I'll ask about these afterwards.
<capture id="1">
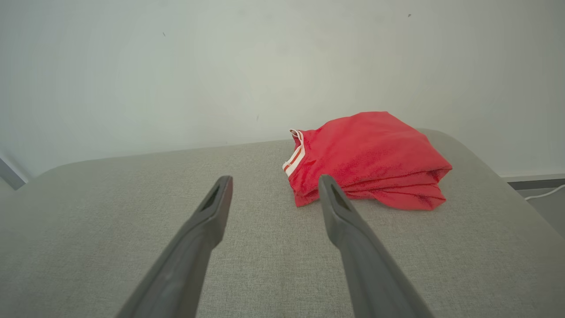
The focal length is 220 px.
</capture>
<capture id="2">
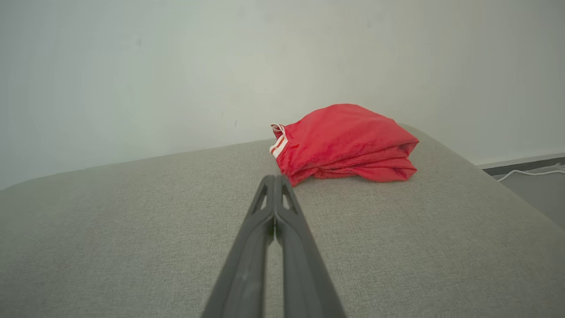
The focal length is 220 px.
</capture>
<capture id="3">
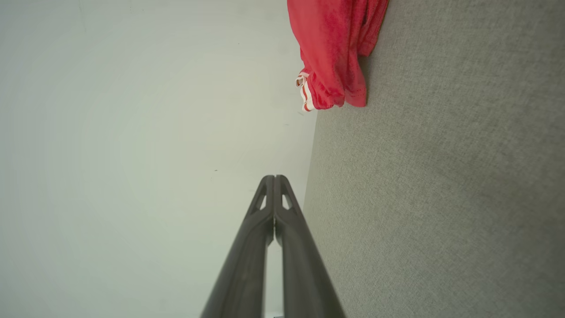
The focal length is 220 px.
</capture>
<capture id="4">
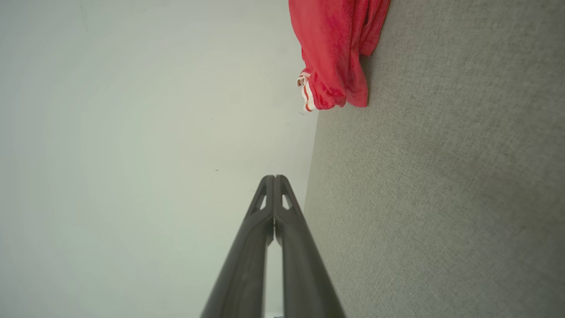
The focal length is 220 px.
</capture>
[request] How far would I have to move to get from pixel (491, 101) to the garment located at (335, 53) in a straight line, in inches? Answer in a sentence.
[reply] The straight-line distance between pixel (491, 101) and the garment located at (335, 53) is 4.7 inches.
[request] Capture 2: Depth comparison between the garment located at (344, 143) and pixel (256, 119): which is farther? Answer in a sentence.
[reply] Seen from the camera, of the garment located at (344, 143) and pixel (256, 119) the further one is pixel (256, 119).
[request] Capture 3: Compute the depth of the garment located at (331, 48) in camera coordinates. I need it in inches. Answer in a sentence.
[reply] The garment located at (331, 48) has a depth from the camera of 7.5 inches.
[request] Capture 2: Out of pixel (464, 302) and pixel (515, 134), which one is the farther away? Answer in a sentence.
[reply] Of pixel (464, 302) and pixel (515, 134), the one sitting further away is pixel (515, 134).
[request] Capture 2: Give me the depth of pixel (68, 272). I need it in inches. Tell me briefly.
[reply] Measured from the camera, pixel (68, 272) is 9.5 inches away.
